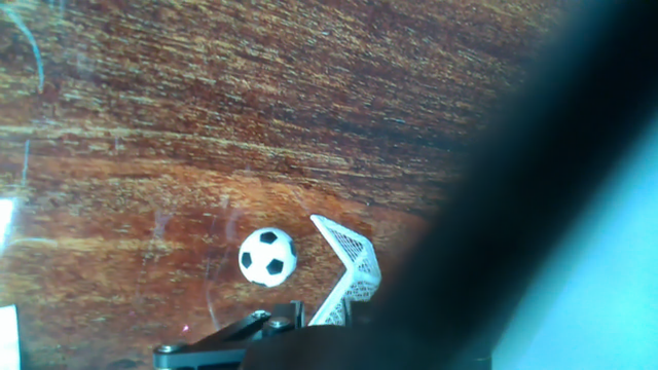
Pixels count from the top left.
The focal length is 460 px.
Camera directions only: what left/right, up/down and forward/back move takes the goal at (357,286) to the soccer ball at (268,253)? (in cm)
5.1 cm left / 1.8 cm up / 0.7 cm forward
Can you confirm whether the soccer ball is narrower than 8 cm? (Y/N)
Y
